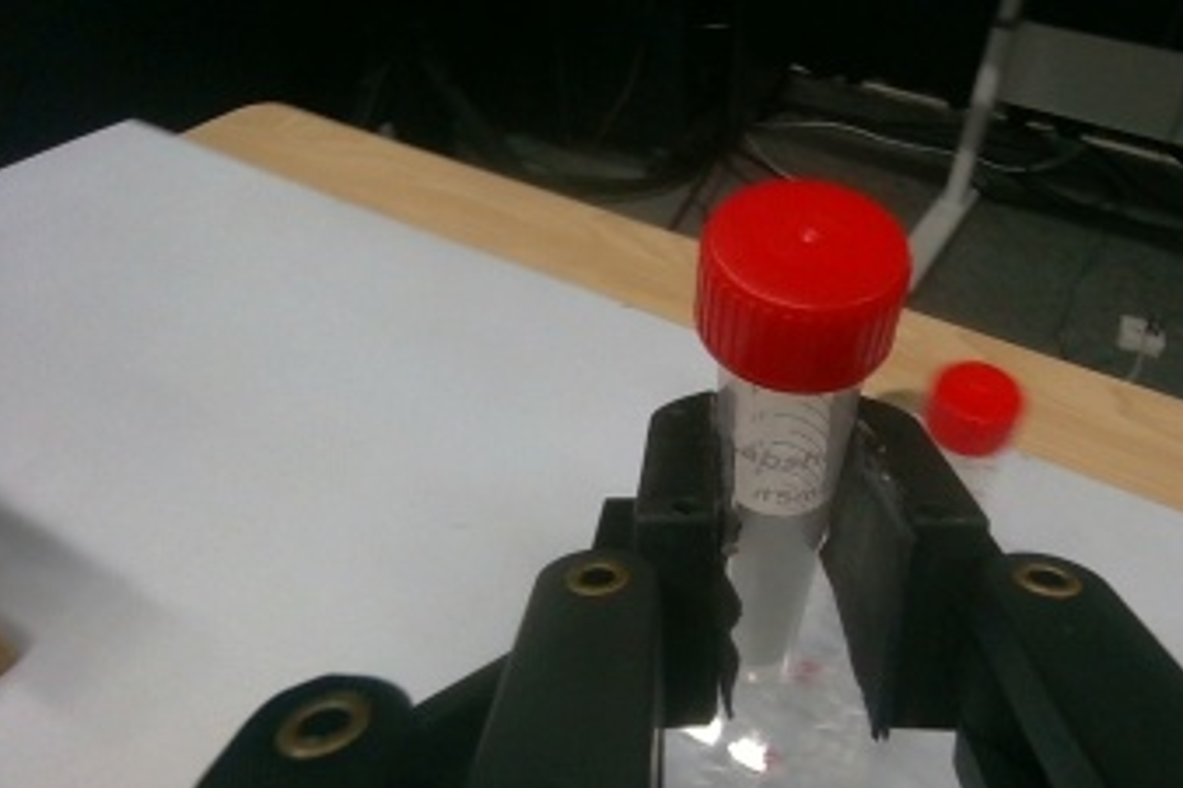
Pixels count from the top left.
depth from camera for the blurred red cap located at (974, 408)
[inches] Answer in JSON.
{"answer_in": 6.4}

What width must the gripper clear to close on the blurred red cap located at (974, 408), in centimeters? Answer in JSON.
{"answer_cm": 2.0}

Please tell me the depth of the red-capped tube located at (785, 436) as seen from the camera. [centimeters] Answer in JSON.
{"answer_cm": 7.4}

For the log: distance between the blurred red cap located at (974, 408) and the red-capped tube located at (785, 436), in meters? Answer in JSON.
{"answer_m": 0.101}

